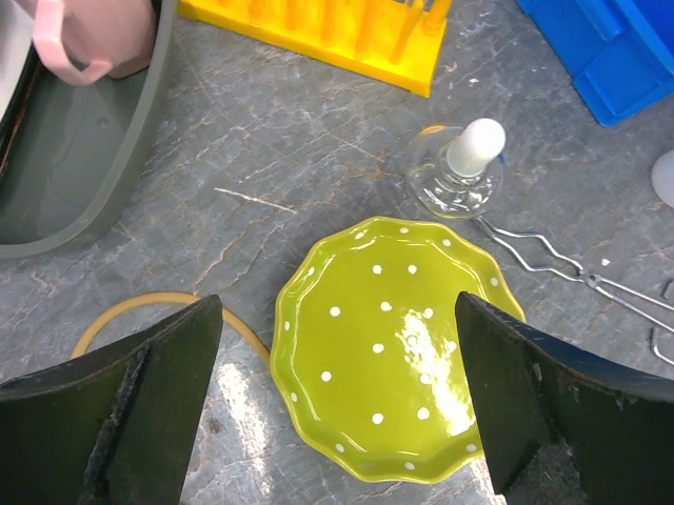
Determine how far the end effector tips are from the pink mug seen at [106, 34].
The fingertips are 275 millimeters from the pink mug seen at [106, 34].
